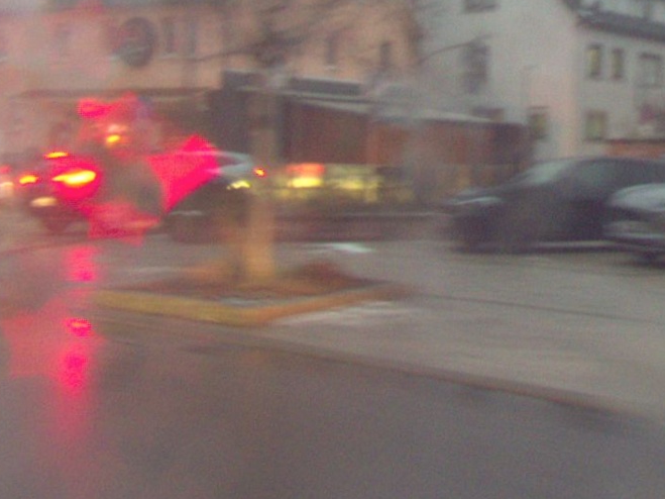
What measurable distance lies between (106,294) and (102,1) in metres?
28.6

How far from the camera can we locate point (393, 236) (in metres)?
16.8

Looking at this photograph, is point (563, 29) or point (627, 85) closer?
point (563, 29)

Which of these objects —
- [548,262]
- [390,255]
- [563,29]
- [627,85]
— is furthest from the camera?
[627,85]

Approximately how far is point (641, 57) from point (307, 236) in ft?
107

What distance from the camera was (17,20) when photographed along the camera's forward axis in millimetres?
39369

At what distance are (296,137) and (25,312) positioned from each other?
2618cm

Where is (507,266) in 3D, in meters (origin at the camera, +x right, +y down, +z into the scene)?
(2.38, 0.23, 13.54)

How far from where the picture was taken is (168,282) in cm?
1141

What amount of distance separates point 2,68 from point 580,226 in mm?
33037

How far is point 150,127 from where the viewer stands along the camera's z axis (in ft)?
105

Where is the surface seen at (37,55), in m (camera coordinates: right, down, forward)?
(-10.87, -7.15, 39.35)

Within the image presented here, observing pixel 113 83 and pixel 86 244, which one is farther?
pixel 113 83

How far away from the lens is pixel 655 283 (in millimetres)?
11176

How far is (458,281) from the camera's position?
1179 cm

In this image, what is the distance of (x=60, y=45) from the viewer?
3912 cm

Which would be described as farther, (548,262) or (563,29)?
(563,29)

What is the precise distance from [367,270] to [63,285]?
12.0 feet

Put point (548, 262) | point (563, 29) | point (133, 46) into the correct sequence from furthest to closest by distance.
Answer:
point (563, 29)
point (133, 46)
point (548, 262)

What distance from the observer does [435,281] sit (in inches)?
469

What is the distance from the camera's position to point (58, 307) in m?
11.2

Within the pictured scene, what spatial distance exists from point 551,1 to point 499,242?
1178 inches

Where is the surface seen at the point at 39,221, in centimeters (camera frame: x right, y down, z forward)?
(-505, -53, 1883)
